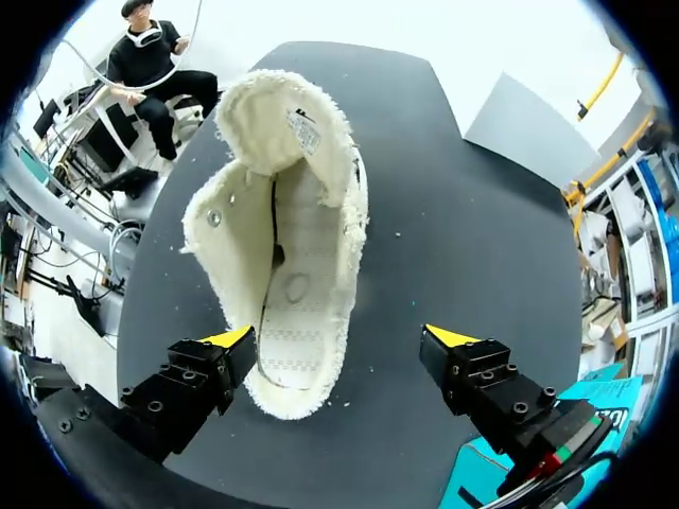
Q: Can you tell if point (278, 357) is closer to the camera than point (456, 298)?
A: yes
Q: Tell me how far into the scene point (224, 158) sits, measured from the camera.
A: approx. 23.2 centimeters
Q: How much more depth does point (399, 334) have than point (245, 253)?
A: approx. 3.9 centimeters
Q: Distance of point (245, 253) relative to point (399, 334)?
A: approx. 14.2 centimeters
